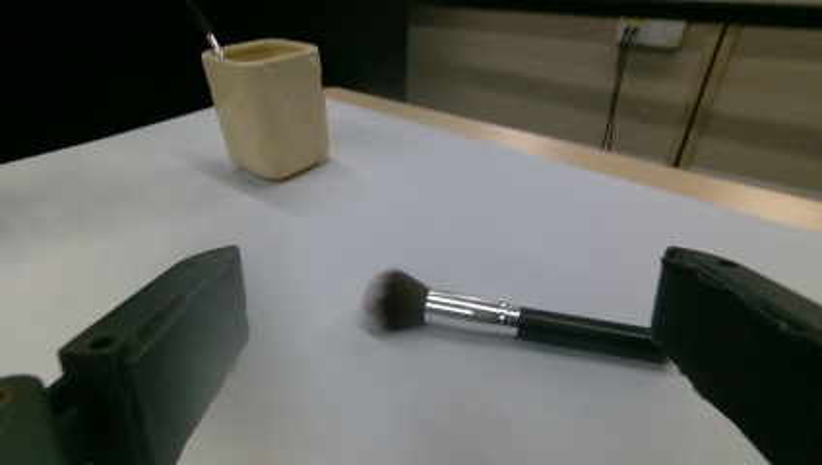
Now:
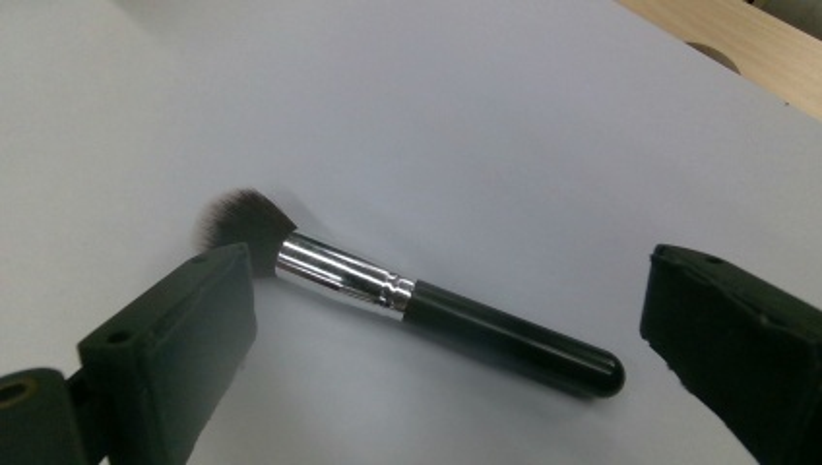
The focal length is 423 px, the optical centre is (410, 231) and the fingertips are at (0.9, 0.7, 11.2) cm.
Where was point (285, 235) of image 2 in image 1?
[427, 293]
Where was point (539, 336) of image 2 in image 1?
[619, 327]
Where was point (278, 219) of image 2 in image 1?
[418, 284]
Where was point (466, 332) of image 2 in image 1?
[563, 331]
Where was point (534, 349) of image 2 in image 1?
[615, 335]
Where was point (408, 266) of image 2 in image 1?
[513, 298]
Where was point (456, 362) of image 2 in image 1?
[561, 360]
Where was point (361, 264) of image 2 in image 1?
[481, 300]
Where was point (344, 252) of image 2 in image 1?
[468, 295]
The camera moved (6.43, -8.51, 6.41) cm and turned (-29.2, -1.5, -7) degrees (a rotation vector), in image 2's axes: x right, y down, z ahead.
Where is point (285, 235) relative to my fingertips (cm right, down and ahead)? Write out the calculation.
Same point in image 1: (427, 293)
Lens distortion: small
With the camera's turn undone = (427, 293) rotated by (29.2, 1.5, 7) degrees = (445, 73)
Shift in y = 73 − 235 = -162 px
Pixels from centre = 73 − 231 = -158 px
Depth = (focal length × move down − pixels from centre × move ahead) / shift = (423 × (-8.51) − (-158) × 6.41) / (-162) = (-3599.73 − (-1012.78)) / (-162) = -2586.95 / (-162) = 16.0 cm
Right of the camera = (x − centre x) × depth / focal length = (285 − 410) × 16.0 / 423 = -4.7 cm
Down from the camera = (y − centre y) × depth / focal length = (235 − 231) × 16.0 / 423 = 0.2 cm
Offset = (right, down, depth) − fingertips = (-4.7, 0.2, 16.0) − (0.9, 0.7, 11.2) = (-5.6, -0.5, 4.8) cm
Between the fingers? no
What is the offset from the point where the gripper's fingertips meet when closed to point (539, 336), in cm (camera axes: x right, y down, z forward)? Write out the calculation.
Same point in image 1: (619, 327)
Lens distortion: small
With the camera's turn undone = (619, 327) rotated by (29.2, 1.5, 7) degrees = (633, 133)
Shift in y = 133 − 336 = -203 px
Pixels from centre = 133 − 231 = -98 px
Depth = (focal length × move down − pixels from centre × move ahead) / shift = (423 × (-8.51) − (-98) × 6.41) / (-203) = (-3599.73 − (-628.18)) / (-203) = -2971.55 / (-203) = 14.6 cm
Right of the camera = (x − centre x) × depth / focal length = (539 − 410) × 14.6 / 423 = 4.5 cm
Down from the camera = (y − centre y) × depth / focal length = (336 − 231) × 14.6 / 423 = 3.6 cm
Offset = (right, down, depth) − fingertips = (4.5, 3.6, 14.6) − (0.9, 0.7, 11.2) = (3.6, 2.9, 3.4) cm
Between the fingers? no
